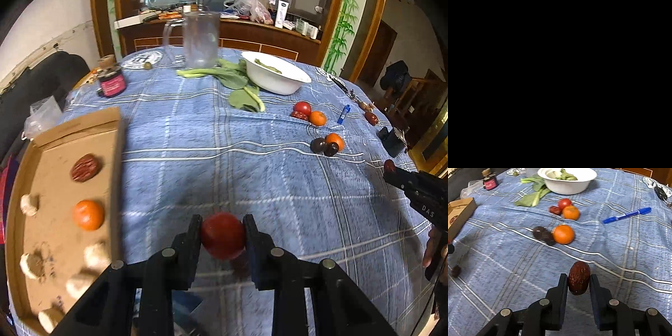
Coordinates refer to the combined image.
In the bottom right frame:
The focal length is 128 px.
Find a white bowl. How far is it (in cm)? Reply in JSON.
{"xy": [567, 185], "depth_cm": 26.7}
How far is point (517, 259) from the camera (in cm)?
19.2
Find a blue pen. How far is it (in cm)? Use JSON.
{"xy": [627, 215], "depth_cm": 24.9}
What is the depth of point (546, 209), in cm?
27.1
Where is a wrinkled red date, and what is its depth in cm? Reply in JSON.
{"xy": [579, 280], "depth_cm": 10.9}
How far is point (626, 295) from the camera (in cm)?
15.2
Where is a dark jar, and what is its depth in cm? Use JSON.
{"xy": [489, 180], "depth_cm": 36.8}
